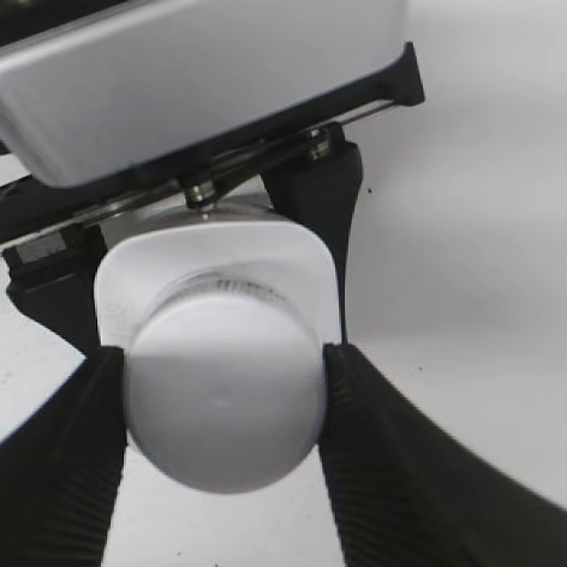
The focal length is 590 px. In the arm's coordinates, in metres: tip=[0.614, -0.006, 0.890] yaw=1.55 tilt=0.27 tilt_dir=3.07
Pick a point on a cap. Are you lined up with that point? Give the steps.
Cap: pixel (219, 403)
Spot straight below the gripper: (225, 389)
Gap right in the image ≈ -0.001 m
Gap up in the image ≈ 0.002 m
Image right, in the arm's axes = (cos(yaw), sin(yaw)) = (cos(1.55), sin(1.55)) = (0.021, 1.000)
Image up, in the arm's axes = (-sin(yaw), cos(yaw)) = (-1.000, 0.021)
Move = gap right × image right + gap up × image up = -0.001 × (0.021, 1.000) + 0.002 × (-1.000, 0.021) = (-0.002, -0.001) m
Target = tip + move = (0.614, -0.006) + (-0.002, -0.001) = (0.612, -0.007) m
Distance to move = √((-0.002)² + (-0.001)²) = 0.002 m
Lined up (within 0.02 m)? 0.002 < 0.02, so yes
